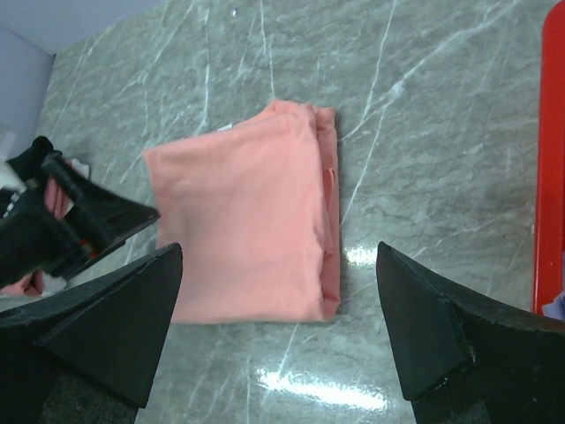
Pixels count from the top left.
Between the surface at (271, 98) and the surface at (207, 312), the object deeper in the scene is the surface at (271, 98).
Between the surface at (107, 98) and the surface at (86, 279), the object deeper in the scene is the surface at (107, 98).
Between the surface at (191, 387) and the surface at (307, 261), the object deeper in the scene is the surface at (191, 387).
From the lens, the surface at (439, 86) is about 34.1 centimeters away.
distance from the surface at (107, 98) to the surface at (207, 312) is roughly 46.7 centimeters
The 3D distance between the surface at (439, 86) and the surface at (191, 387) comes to 42.0 centimeters.
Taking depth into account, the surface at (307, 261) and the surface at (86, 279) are 38.8 centimeters apart.
